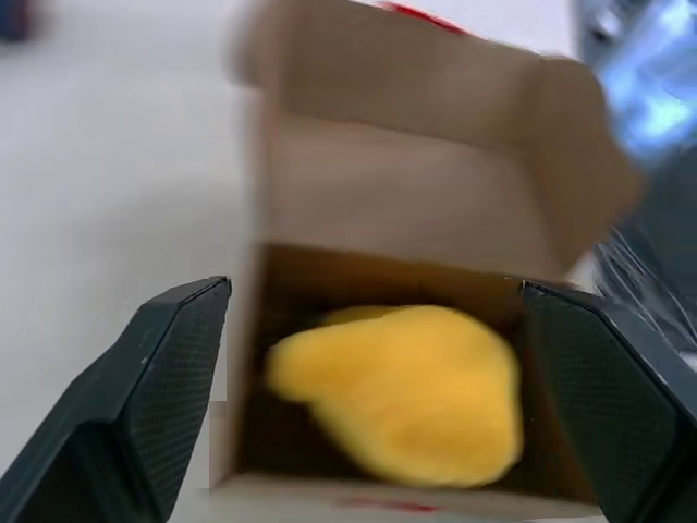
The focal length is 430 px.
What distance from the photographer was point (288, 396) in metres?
0.153

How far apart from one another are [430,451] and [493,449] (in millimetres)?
22

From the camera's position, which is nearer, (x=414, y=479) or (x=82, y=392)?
(x=82, y=392)

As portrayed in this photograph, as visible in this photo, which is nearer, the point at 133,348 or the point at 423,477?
the point at 133,348

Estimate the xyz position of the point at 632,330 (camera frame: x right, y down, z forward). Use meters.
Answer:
(0.046, 0.011, 0.069)

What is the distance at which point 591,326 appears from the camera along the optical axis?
74 millimetres

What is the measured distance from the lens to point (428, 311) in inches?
6.63

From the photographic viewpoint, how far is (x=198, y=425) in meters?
0.080

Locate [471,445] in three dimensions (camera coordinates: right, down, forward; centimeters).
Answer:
(4.2, 6.3, 14.7)

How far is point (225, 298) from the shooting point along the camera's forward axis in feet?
0.326

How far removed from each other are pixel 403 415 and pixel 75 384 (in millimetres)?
109

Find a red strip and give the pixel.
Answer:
(426, 16)

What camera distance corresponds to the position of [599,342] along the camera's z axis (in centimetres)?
7.2

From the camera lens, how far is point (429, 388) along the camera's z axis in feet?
0.490

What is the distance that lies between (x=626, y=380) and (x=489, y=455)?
3.78 inches

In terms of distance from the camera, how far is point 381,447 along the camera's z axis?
145 millimetres

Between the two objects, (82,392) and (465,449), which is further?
(465,449)

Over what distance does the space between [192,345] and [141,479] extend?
0.022 meters
